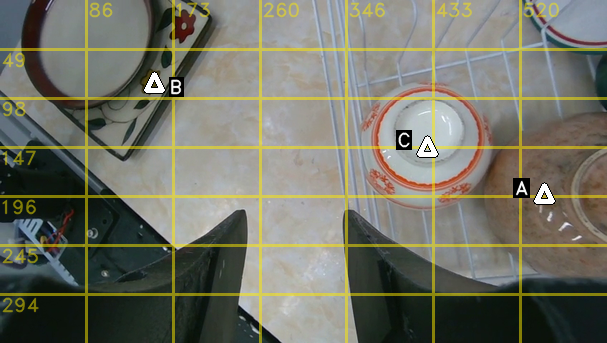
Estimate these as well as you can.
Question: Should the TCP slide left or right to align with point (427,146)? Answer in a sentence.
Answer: Horizontally, point (427,146) is offset from the gripper to the right.

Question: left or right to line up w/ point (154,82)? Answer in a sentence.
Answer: To bring the tool in line with point (154,82), nudge it left.

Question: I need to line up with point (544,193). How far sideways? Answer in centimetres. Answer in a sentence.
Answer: The TCP must translate sideways to align with point (544,193), by 16.3 cm right.

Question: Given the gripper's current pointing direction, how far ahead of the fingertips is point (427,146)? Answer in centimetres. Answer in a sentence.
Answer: Point (427,146) lies ahead of the gripper tips, along the gripper axis, by 7.5 cm.

